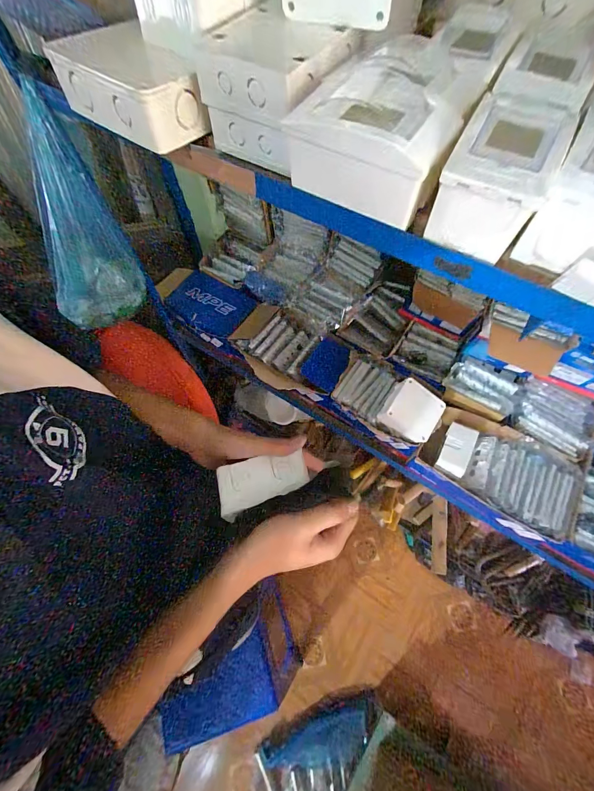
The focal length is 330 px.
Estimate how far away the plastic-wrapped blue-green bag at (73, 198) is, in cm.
58.6
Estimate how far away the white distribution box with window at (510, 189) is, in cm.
26.5
